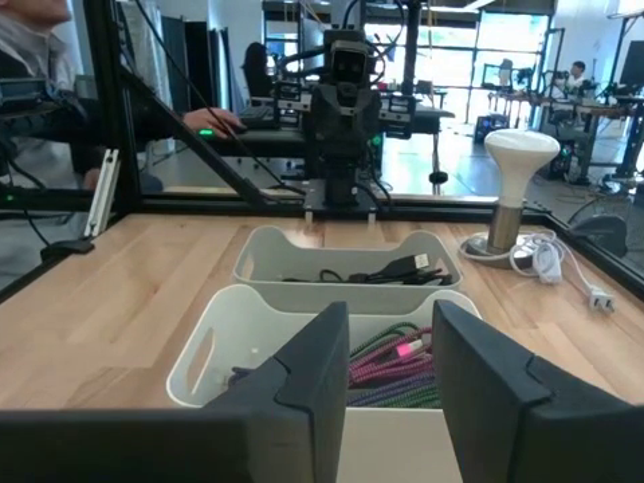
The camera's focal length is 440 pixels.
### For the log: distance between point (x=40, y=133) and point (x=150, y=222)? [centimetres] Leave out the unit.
23.8

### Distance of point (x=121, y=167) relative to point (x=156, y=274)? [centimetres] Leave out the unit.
27.6

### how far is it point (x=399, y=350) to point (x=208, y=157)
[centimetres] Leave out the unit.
52.1

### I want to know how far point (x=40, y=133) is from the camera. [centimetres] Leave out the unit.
75.0

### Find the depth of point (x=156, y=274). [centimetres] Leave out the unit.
54.6

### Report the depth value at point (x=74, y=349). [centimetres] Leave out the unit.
40.2

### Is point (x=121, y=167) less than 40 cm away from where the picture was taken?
nope

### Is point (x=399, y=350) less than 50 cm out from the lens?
yep

